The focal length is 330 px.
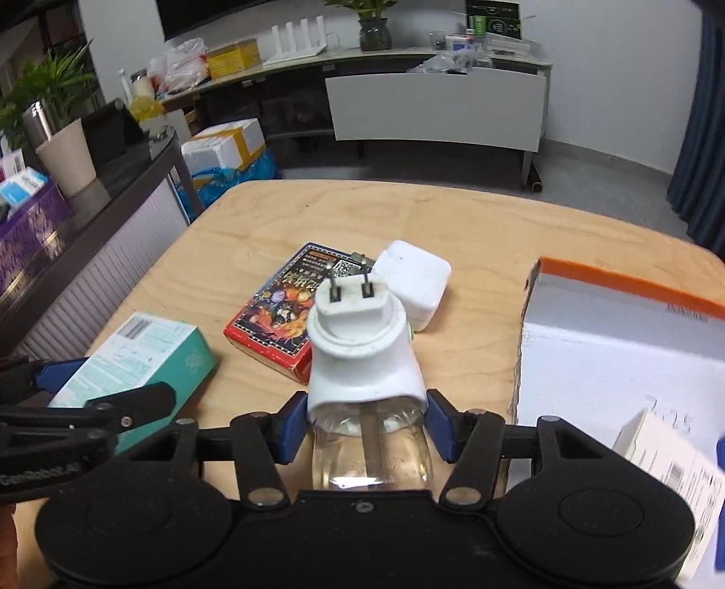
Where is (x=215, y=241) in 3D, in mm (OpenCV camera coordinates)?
(-138, -70, 290)

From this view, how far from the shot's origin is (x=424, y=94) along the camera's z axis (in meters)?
0.751

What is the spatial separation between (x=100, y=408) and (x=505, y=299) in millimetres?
228

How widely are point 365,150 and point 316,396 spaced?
1321 millimetres

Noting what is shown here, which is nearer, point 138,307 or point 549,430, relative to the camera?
point 549,430

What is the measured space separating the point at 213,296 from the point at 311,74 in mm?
1033

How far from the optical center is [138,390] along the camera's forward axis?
0.128 m

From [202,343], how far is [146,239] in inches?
14.34

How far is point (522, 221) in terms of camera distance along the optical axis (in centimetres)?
25.7

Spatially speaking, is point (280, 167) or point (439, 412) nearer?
point (439, 412)

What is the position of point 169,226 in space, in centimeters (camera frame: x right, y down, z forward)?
(-32.6, -15.1, 48.7)

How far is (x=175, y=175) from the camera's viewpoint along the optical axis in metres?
0.494

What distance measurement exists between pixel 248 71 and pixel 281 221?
111.4cm

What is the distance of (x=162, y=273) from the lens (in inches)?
10.70

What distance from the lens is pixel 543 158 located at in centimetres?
115.3

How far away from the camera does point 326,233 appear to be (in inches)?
10.72

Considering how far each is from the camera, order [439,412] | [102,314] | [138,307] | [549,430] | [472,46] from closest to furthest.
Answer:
[549,430] < [439,412] < [138,307] < [102,314] < [472,46]

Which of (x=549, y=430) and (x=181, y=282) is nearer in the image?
(x=549, y=430)

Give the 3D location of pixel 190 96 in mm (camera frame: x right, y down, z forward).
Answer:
(-664, -844, 964)

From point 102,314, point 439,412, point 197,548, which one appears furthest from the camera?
point 102,314

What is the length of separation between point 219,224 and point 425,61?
32.07 inches

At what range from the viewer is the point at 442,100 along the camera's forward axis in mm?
754

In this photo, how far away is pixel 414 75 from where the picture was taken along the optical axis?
712 mm
